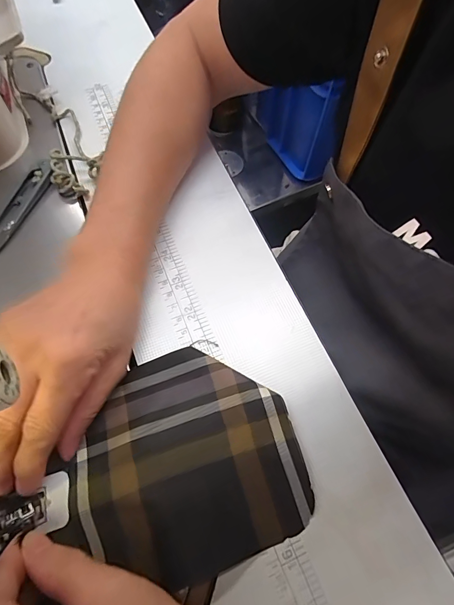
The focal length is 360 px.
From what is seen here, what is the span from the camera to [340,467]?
0.21 metres

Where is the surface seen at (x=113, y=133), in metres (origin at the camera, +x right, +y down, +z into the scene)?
(-0.083, -0.124, 0.263)

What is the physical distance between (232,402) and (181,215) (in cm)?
15.1

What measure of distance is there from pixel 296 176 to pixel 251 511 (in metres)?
0.57

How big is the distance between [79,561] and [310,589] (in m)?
0.12

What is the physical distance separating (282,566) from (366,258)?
184 mm

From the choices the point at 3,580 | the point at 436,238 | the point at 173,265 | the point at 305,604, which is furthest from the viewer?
the point at 173,265

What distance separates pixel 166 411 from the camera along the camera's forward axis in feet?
0.72

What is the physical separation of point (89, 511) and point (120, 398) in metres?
0.06

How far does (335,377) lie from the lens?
23.5cm

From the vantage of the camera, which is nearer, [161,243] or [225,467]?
[225,467]

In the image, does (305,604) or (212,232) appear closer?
(305,604)

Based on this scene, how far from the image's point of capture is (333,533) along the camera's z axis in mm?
197

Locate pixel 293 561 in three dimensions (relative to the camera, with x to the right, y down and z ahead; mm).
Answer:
(35, 135, 193)

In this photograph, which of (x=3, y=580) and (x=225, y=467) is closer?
(x=3, y=580)

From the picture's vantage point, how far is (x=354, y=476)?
8.26 inches

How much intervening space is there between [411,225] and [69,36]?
15.60 inches

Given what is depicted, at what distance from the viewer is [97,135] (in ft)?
1.22

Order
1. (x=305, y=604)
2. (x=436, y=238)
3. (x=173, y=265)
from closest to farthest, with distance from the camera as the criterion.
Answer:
(x=305, y=604) < (x=436, y=238) < (x=173, y=265)

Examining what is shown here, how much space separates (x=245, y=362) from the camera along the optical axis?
0.24m

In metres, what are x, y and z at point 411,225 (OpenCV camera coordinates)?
(0.111, -0.047, 0.218)

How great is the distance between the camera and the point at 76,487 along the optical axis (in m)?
0.20

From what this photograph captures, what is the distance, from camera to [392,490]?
0.20 metres
